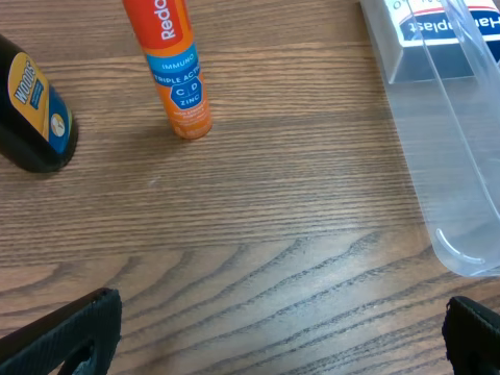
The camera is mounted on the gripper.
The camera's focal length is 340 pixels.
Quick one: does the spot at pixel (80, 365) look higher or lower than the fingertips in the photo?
Lower
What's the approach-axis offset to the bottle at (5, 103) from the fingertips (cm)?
Roughly 9.4 centimeters
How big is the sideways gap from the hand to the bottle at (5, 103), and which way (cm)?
Left: 13.5 centimeters
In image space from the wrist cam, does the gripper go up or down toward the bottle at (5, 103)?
Up
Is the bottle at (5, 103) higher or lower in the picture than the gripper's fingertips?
Higher
